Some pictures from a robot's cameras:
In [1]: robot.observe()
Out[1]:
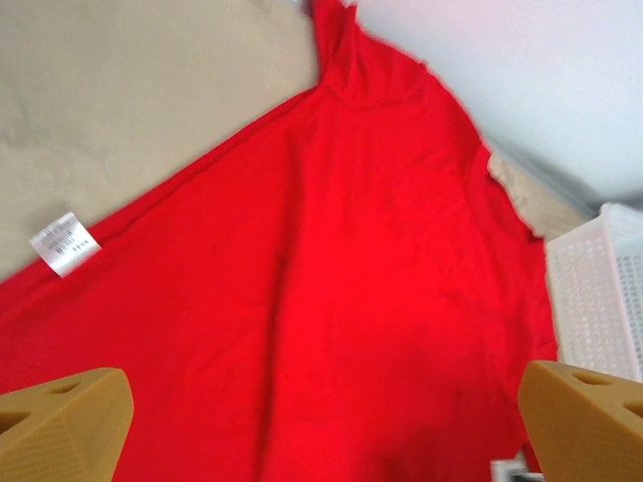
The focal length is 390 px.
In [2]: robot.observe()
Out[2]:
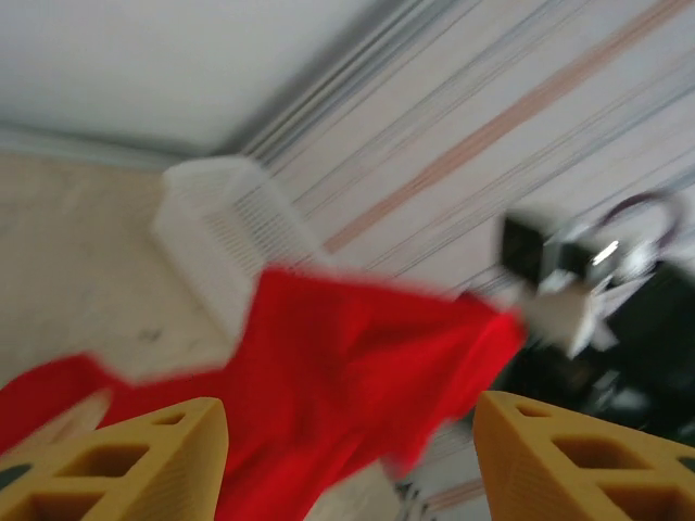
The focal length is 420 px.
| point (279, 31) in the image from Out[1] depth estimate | 16.0 inches. |
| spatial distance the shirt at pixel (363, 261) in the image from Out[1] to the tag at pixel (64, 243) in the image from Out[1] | 10.0 inches. |
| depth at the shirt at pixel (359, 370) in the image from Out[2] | 7.7 inches. |
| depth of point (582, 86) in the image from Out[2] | 25.9 inches. |
